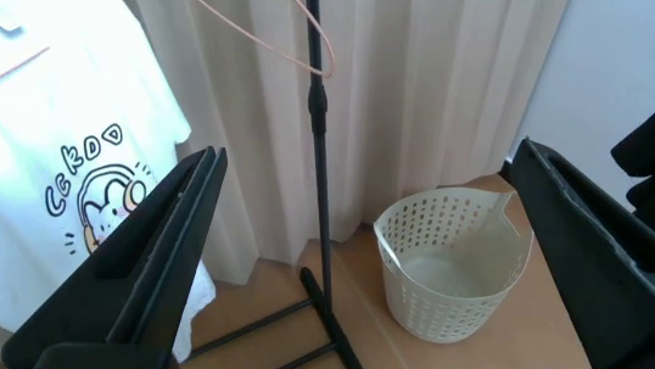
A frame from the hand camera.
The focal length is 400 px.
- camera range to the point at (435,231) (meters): 1.33
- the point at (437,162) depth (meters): 1.44
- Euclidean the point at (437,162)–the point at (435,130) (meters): 0.17
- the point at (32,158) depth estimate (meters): 0.49
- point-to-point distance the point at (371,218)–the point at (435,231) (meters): 0.26
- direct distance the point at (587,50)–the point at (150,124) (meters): 1.24
